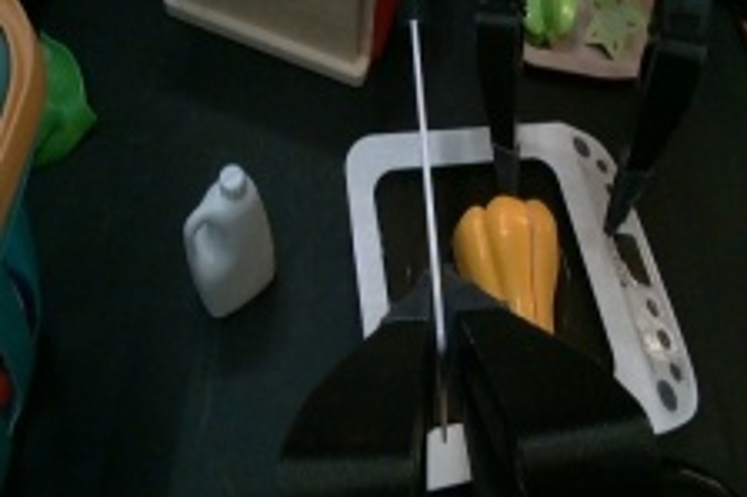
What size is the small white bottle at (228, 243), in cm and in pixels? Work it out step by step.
Physical size ≈ 5.5 cm
Opposite edges: (210, 189), (246, 297)
Size in the image = √((246 − 210)² + (297 − 189)²) = 114 px
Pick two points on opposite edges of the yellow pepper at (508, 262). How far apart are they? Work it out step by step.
Physical size ≈ 5.2 cm
Opposite edges: (455, 257), (558, 267)
Size in the image = √((558 − 455)² + (267 − 257)²) = 103 px
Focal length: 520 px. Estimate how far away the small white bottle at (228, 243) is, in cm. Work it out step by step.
Depth = focal length × physical size ÷ size in the image = 520 × 5.5 ÷ 114 = 25.1 cm
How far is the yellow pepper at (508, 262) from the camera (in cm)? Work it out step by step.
Depth = focal length × physical size ÷ size in the image = 520 × 5.2 ÷ 103 = 26.3 cm
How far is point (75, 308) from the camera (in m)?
0.276
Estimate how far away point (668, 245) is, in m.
0.356
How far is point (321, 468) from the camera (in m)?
0.072
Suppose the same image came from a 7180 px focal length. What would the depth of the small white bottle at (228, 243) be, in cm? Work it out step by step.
Depth = focal length × physical size ÷ size in the image = 7180 × 5.5 ÷ 114 = 346.4 cm
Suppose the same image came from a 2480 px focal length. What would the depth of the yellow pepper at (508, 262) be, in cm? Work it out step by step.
Depth = focal length × physical size ÷ size in the image = 2480 × 5.2 ÷ 103 = 125.2 cm
